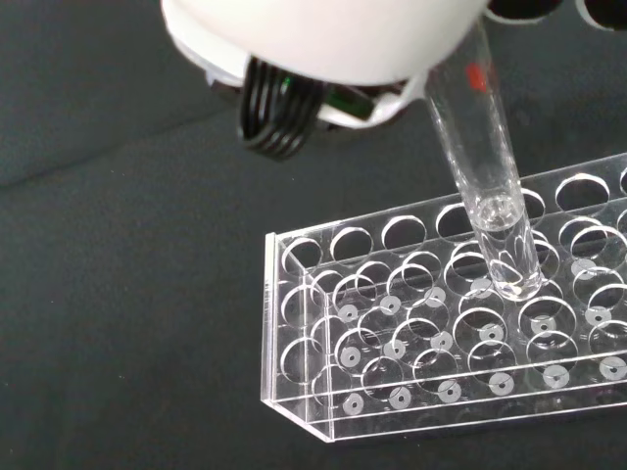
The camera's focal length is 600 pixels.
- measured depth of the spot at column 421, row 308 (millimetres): 306
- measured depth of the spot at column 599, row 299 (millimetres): 275
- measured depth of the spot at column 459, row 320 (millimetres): 294
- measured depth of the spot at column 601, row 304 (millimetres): 275
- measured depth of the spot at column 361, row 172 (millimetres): 374
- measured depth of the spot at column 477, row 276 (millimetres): 302
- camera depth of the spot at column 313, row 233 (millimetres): 275
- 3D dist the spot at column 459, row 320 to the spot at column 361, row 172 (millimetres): 122
